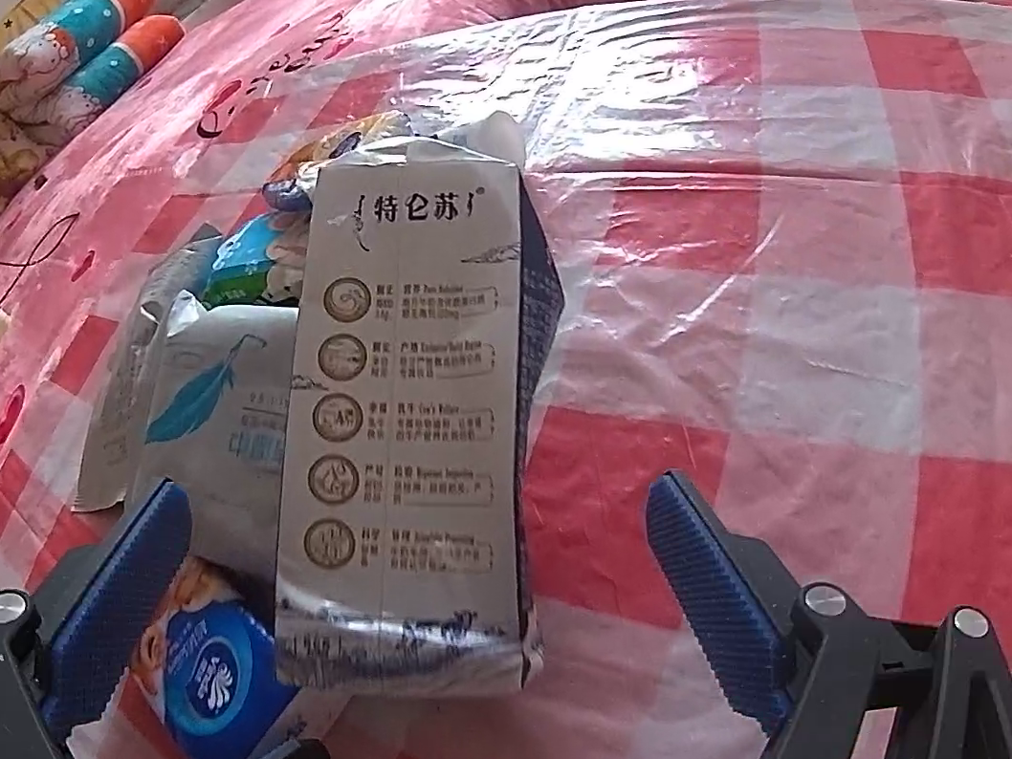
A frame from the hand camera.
How wide does the silver milk carton measure (mm)? Tell me briefly.
Answer: Roughly 54 millimetres.
Need depth of the silver milk carton from the camera. Give it in mm. Tell me briefly.
Answer: Estimated at 127 millimetres.
